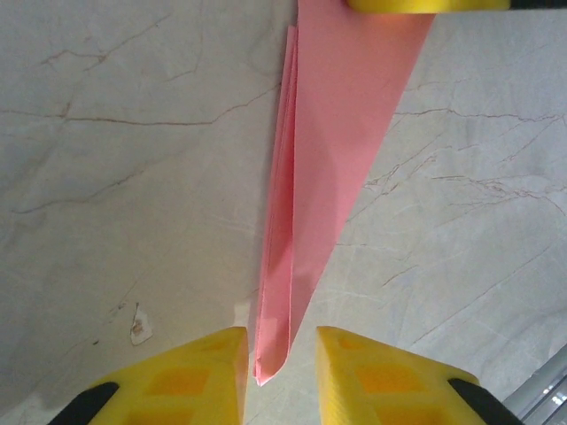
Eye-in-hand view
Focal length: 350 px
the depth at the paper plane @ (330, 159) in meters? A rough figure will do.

0.10 meters or so.

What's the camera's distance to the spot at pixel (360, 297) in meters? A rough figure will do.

0.12 meters from the camera.

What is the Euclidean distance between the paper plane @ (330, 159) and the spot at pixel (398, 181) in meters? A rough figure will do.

0.03 meters or so.

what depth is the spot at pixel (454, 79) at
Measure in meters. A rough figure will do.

About 0.12 meters.

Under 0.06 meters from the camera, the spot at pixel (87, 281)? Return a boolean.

False

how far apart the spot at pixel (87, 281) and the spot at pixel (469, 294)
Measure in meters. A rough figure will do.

I'd say 0.16 meters.

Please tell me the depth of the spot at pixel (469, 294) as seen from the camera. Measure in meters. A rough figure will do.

Estimated at 0.16 meters.

